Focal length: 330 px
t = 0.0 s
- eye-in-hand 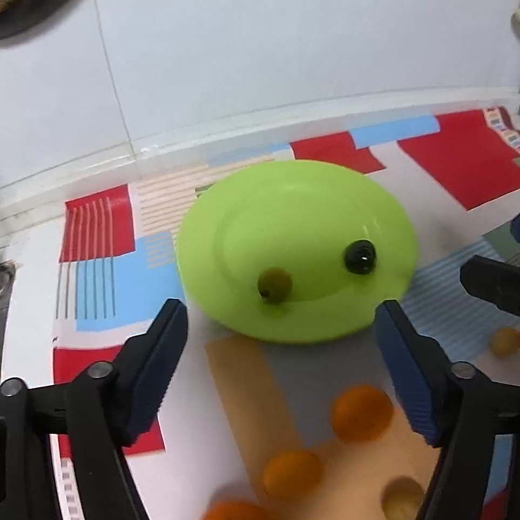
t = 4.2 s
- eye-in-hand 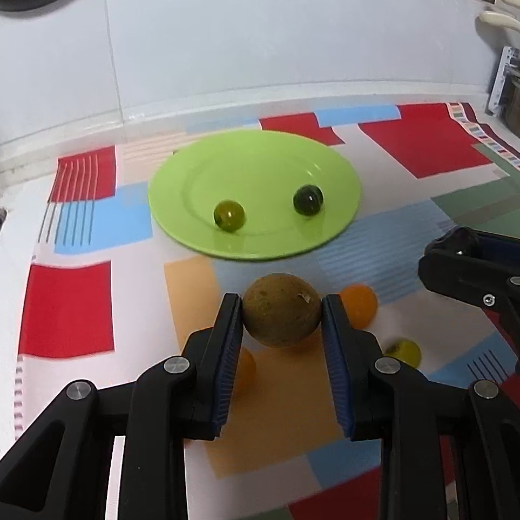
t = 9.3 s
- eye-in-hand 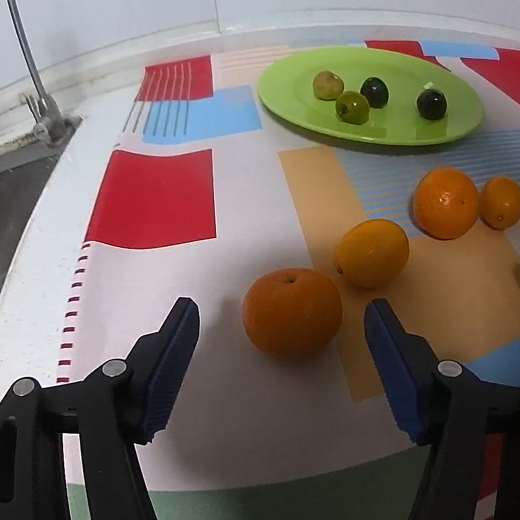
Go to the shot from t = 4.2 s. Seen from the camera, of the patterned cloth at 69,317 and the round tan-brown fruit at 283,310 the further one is the patterned cloth.
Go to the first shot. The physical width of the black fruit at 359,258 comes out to 28 mm.
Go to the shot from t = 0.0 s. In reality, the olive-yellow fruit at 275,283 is 27 mm wide.
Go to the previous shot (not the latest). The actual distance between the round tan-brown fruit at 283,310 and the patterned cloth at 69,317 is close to 209 mm.
